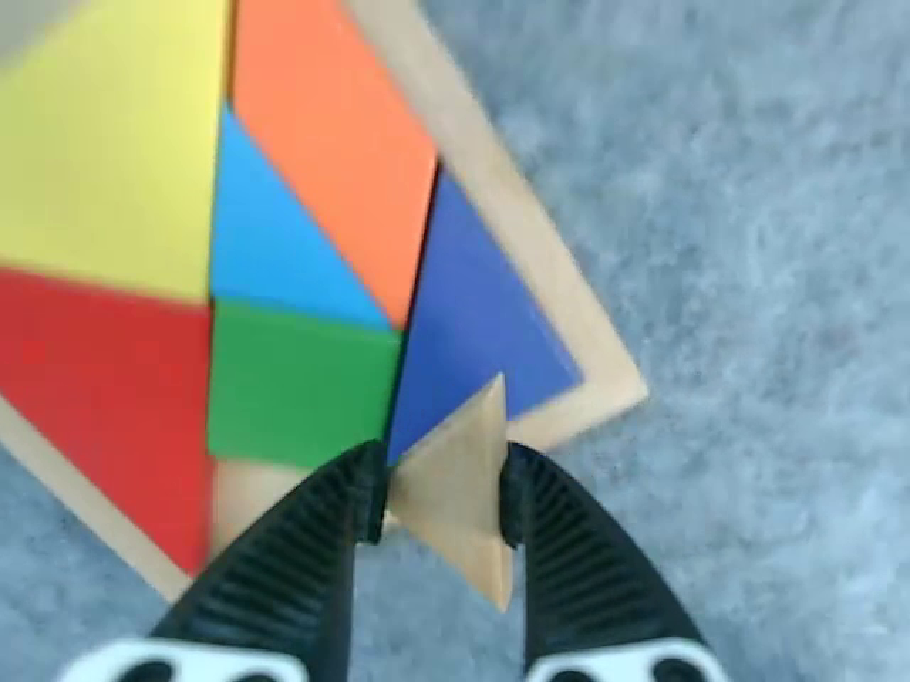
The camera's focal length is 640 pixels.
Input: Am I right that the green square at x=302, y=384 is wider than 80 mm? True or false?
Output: false
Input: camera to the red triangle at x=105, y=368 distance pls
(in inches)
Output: 5.0 in
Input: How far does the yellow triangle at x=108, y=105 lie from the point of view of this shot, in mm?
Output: 107 mm
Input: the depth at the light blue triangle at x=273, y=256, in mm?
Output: 116 mm
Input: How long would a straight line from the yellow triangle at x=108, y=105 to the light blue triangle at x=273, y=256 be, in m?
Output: 0.036 m
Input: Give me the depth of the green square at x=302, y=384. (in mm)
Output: 125 mm
